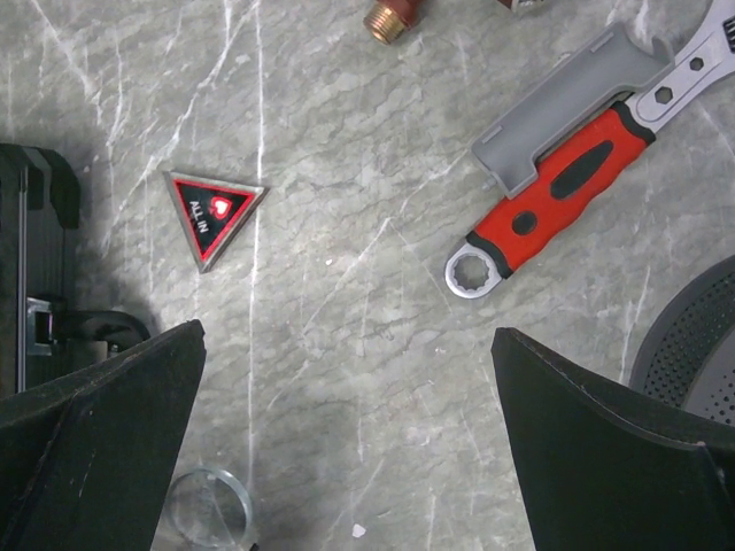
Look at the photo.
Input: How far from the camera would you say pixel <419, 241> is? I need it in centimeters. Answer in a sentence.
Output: As far as I can tell, pixel <419, 241> is 30.1 cm from the camera.
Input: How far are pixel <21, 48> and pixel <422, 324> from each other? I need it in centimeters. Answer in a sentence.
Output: The vector from pixel <21, 48> to pixel <422, 324> has a length of 32.6 cm.
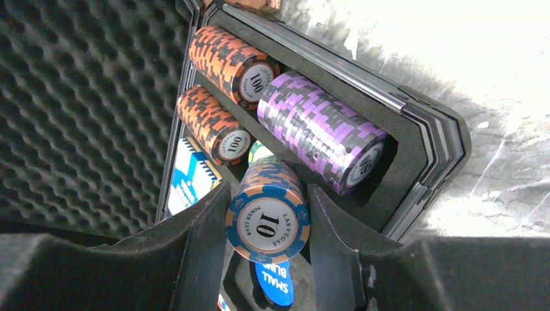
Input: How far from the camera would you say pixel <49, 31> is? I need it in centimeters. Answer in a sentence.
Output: As far as I can tell, pixel <49, 31> is 24.5 cm from the camera.
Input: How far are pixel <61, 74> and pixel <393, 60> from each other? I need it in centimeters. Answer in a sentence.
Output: The vector from pixel <61, 74> to pixel <393, 60> has a length of 29.2 cm.
